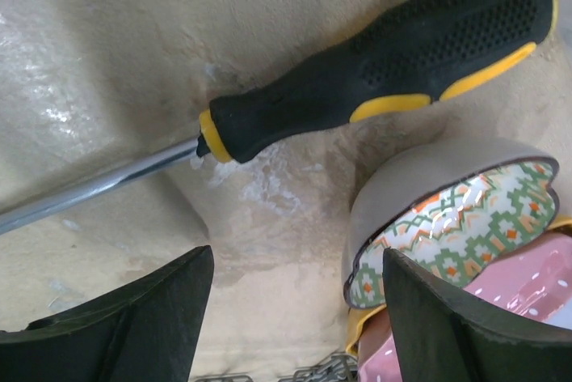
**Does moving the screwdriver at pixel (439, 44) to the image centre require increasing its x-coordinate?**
No.

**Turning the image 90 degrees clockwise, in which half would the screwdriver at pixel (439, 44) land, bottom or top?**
Bottom.

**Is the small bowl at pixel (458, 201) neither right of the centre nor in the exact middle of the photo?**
No.

